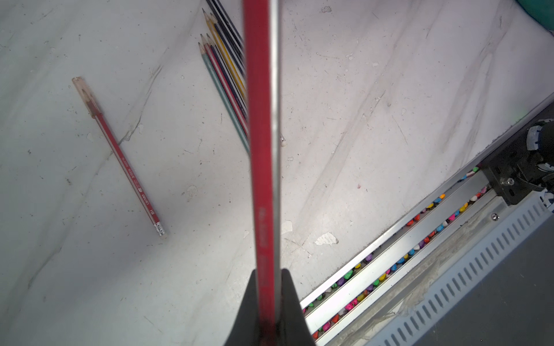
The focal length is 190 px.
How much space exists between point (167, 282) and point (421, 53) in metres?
0.447

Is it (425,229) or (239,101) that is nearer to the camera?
(239,101)

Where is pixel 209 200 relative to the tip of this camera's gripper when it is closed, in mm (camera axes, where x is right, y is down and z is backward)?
(-77, -16, -141)

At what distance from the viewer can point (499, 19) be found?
30.6cm

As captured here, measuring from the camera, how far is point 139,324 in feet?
0.718

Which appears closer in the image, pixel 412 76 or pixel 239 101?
pixel 239 101

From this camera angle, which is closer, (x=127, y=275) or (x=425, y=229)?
(x=127, y=275)

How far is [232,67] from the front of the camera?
0.811ft

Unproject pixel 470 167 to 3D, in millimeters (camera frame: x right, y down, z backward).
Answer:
(288, -5, -281)

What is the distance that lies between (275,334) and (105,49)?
0.326m

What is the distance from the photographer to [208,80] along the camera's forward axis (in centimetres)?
24.7

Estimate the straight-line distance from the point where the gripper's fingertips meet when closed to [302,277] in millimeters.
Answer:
168

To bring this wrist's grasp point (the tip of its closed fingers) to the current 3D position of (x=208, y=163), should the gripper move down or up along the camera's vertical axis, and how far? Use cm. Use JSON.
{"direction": "up", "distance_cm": 5.9}

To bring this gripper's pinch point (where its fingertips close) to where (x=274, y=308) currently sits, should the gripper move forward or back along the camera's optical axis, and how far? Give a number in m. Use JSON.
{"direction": "back", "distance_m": 0.035}

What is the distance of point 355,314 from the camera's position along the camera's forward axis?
24.9cm

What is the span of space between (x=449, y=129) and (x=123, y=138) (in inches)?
17.19

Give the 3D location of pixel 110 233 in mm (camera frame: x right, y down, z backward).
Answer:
(-185, 68, -222)

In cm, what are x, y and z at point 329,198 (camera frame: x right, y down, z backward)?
(7.4, 3.4, -25.3)

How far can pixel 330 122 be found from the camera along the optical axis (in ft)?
0.856

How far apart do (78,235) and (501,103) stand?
0.594 metres

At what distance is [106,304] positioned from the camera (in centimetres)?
21.7

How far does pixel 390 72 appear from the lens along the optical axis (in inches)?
10.90

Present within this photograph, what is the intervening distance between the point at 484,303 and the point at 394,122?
0.865 feet

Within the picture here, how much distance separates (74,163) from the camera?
22.3 centimetres

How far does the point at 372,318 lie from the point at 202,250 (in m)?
0.229
